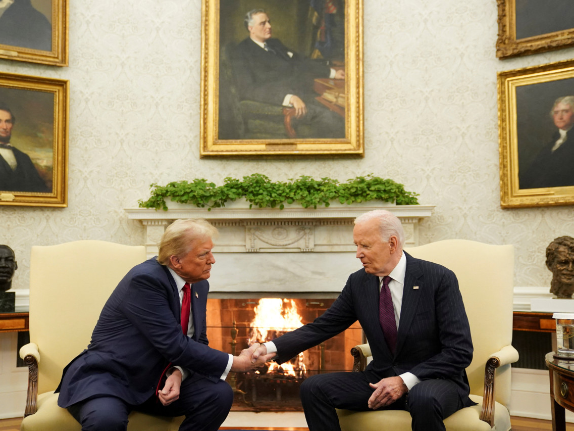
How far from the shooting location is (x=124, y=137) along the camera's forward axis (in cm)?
513

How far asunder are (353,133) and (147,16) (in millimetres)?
2475

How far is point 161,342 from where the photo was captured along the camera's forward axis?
2.42 meters

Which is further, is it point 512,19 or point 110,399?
point 512,19

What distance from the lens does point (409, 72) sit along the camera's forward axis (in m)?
5.14

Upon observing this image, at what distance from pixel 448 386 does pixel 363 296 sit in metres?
0.62

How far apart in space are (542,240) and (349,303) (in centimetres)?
271

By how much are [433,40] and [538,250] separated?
231cm

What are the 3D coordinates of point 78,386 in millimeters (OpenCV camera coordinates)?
(-987, 810, 2358)

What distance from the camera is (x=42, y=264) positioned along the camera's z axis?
3.07m

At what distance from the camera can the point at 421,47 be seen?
5.13m

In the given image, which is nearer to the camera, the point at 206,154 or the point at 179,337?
the point at 179,337

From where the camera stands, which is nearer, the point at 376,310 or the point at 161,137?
the point at 376,310

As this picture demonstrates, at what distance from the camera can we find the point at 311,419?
2.55m

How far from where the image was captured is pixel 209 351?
2.56m

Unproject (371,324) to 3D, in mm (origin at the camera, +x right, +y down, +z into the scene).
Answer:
(451, 577, 2675)

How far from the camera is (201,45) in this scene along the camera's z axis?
522 centimetres

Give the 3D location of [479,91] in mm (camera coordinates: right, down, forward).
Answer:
(1903, -1229, 4995)

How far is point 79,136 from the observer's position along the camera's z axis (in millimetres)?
5073

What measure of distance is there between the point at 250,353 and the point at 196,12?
3.93 metres

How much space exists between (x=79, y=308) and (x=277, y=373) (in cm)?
232
